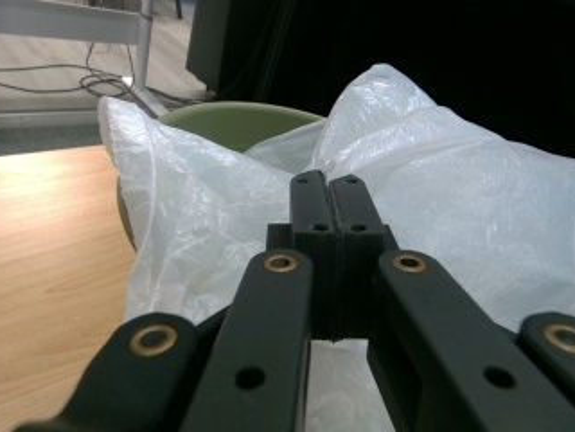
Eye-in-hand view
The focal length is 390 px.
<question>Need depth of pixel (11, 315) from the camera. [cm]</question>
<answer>Estimated at 31.0 cm.</answer>
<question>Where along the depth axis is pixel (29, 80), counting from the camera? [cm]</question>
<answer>That's 181.7 cm.</answer>
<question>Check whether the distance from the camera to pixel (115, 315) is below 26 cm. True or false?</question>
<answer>False</answer>
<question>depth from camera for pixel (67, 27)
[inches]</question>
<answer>It's 65.2 in away.</answer>
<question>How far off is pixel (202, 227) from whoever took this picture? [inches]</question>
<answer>It's about 5.6 in away.</answer>
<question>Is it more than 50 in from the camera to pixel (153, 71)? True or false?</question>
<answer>True</answer>
